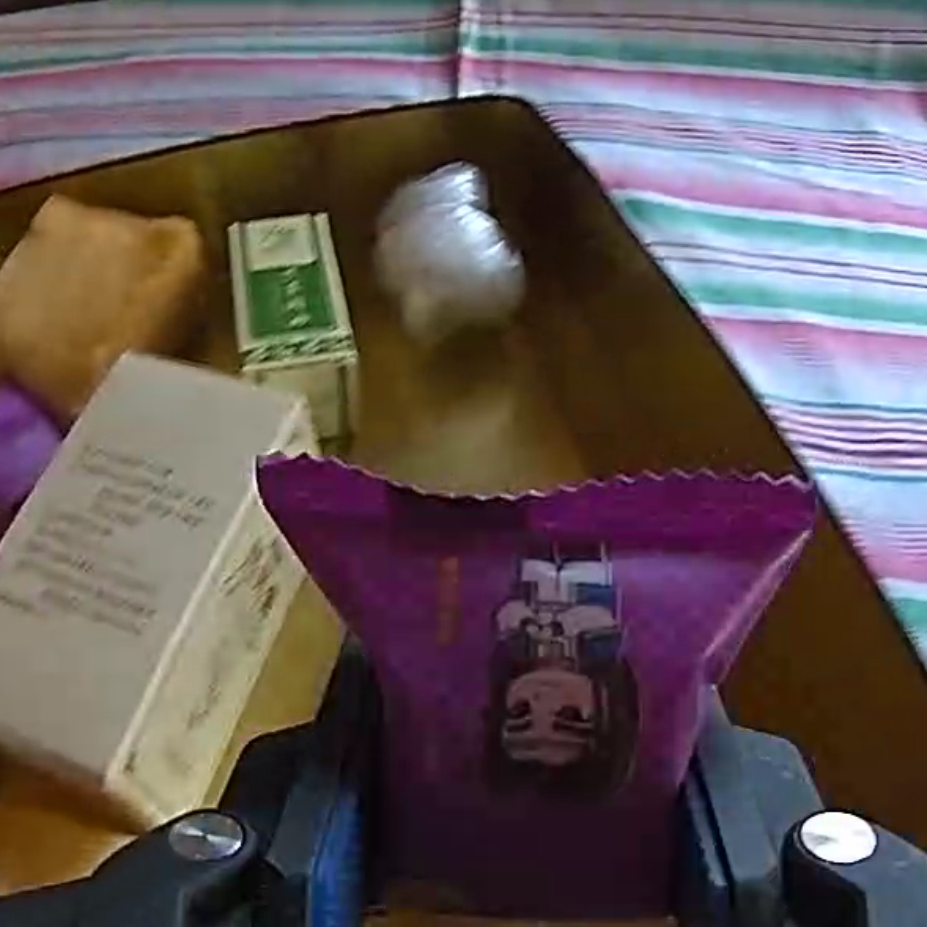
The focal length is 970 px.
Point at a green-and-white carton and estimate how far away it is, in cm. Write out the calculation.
Pixel: (295, 312)
Edge pixels: (234, 338), (354, 329)
Size in the image = sqrt((354 - 234)^2 + (338 - 329)^2) = 120 px
Actual size ≈ 3.4 cm
Depth = focal length * actual size / size in the image = 970 * 3.4 / 120 = 27.5 cm
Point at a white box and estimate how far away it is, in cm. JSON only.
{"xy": [137, 586], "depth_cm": 18.3}
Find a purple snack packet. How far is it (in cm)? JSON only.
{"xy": [539, 636], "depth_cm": 9.2}
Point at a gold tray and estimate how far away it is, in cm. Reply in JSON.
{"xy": [764, 449], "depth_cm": 22.6}
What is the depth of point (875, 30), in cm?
47.3
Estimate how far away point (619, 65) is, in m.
0.461
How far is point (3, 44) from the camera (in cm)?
44.9
